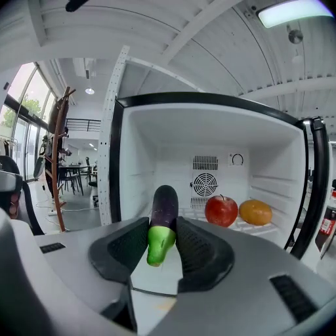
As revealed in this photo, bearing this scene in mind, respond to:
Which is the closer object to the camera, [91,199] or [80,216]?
[80,216]

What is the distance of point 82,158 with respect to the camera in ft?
15.24

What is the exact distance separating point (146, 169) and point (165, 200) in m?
0.14

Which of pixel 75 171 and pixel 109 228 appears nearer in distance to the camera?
pixel 109 228

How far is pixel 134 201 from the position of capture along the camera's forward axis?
0.18 meters

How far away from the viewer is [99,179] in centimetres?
42.4

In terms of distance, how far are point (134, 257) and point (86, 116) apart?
7.22 m

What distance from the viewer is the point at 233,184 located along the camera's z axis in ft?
1.06

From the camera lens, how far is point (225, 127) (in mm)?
181

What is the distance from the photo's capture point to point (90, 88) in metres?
3.28

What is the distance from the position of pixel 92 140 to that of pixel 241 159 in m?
6.91

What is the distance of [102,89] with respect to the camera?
3561mm

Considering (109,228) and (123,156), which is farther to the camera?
(123,156)

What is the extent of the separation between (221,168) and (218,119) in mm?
219

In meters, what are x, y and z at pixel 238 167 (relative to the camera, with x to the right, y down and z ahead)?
(0.259, -0.001, 0.321)

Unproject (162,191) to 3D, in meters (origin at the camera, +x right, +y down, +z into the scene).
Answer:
(-0.007, 0.031, 0.130)

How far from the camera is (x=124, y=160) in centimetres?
14.6
